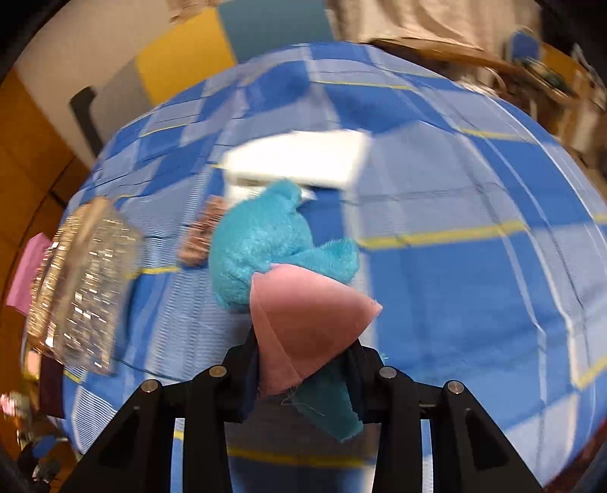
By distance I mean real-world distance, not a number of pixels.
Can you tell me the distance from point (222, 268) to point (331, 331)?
0.061 m

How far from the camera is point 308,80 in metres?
0.305

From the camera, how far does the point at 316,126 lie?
27.5cm

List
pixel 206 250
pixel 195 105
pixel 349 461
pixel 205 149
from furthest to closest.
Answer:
1. pixel 195 105
2. pixel 205 149
3. pixel 206 250
4. pixel 349 461

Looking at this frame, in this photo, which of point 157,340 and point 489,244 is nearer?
point 489,244

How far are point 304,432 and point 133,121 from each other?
91.7cm

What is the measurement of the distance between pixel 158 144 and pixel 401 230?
0.592m

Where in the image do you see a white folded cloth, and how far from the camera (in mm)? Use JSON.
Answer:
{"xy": [296, 159], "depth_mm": 212}

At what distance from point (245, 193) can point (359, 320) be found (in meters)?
0.165

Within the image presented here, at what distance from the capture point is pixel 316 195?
8.30 inches

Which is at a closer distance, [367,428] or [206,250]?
[367,428]

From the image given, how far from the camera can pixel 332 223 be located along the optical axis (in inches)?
7.54

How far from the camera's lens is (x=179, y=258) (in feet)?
0.663

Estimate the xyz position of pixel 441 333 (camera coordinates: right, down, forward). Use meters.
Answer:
(0.089, 0.044, 0.125)

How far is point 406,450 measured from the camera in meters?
0.042

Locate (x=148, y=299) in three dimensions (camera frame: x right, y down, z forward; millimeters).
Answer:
(-156, 35, 201)

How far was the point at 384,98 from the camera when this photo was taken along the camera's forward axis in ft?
0.845

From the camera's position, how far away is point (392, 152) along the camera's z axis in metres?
0.214

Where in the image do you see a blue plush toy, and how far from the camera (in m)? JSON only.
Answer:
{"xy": [273, 250], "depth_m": 0.116}
